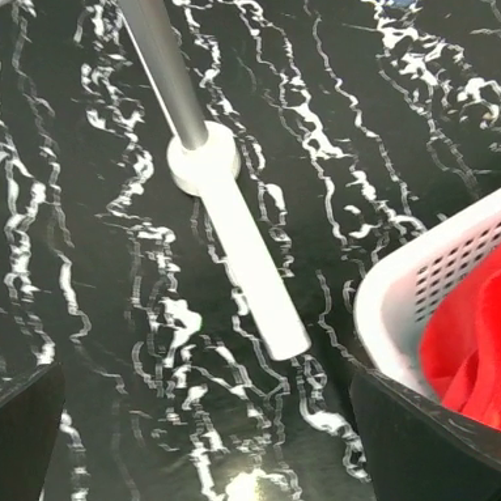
[INFO] forward TCP travel left to the basket near [404, 287]: 12.8 cm
[INFO] the basket near [404, 287] lateral side vs the fingertips: Right
